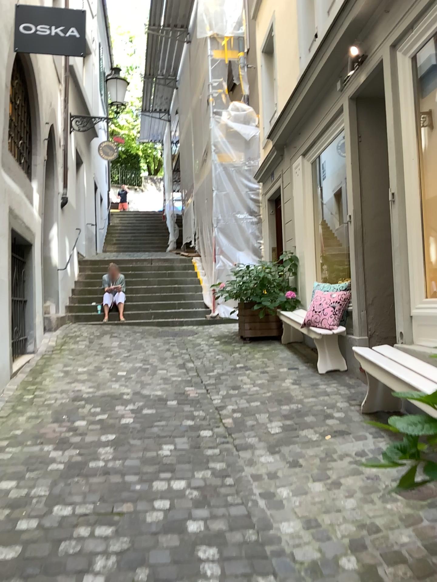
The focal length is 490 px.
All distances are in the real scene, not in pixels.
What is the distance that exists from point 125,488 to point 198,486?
387mm

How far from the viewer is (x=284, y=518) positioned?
7.55 ft

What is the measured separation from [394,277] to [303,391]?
49.6 inches

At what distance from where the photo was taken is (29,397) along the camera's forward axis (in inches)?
165

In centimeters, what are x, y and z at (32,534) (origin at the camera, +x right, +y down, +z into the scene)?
(-82, 108, 213)

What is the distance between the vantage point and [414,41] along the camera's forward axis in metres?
3.35

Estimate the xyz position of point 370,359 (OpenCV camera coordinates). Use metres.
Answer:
(1.06, 0.49, 3.39)

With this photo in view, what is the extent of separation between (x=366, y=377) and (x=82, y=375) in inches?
111

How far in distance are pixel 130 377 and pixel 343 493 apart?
284 cm

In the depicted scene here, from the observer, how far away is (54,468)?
2.81 m

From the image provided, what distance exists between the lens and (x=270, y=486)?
2615 millimetres

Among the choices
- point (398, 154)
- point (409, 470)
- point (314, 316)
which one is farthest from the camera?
point (314, 316)

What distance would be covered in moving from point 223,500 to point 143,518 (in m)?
0.42

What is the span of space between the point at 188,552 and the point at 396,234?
2.62 m

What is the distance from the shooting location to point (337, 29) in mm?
4172

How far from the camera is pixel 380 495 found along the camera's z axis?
244cm

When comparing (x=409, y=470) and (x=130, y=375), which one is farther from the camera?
(x=130, y=375)

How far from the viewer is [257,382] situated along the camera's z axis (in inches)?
182

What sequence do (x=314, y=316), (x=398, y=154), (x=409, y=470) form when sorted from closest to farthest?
(x=409, y=470), (x=398, y=154), (x=314, y=316)

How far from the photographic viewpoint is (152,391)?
4.42 m

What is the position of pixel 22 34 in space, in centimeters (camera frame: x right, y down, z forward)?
(-158, -205, 389)

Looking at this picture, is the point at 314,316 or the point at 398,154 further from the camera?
the point at 314,316

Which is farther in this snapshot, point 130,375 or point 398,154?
point 130,375
